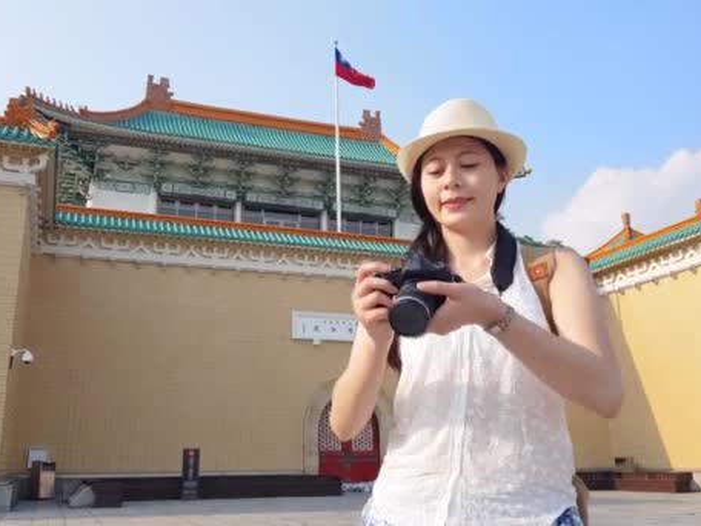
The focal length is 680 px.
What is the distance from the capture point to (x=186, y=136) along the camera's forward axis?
16.3m

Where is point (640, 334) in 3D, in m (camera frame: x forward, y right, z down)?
(13.23, 5.53, 1.37)

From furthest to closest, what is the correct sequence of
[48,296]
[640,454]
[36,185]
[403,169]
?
1. [640,454]
2. [48,296]
3. [36,185]
4. [403,169]

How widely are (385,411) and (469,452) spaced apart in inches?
424

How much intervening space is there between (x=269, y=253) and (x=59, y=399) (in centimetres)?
424

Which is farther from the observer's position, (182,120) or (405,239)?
(182,120)

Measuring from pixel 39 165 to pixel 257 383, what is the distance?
4995 mm

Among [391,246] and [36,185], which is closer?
[36,185]

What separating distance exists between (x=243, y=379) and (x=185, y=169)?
6.60 m

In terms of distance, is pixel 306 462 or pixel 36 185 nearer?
pixel 36 185

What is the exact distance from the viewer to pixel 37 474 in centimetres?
956

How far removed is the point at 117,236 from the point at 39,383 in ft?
8.74

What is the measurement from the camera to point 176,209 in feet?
52.5

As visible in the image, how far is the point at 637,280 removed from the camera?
43.9ft

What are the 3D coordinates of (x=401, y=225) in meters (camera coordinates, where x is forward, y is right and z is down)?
(17.67, 1.33, -0.97)

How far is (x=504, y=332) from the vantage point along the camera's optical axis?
1029mm

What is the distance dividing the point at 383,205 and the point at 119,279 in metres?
8.23

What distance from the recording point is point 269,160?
650 inches

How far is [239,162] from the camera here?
53.6 feet

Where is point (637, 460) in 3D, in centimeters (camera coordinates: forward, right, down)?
(1304, 539, 372)

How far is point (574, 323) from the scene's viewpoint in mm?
1154

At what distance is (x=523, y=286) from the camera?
4.08 ft

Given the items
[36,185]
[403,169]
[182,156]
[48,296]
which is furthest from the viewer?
[182,156]
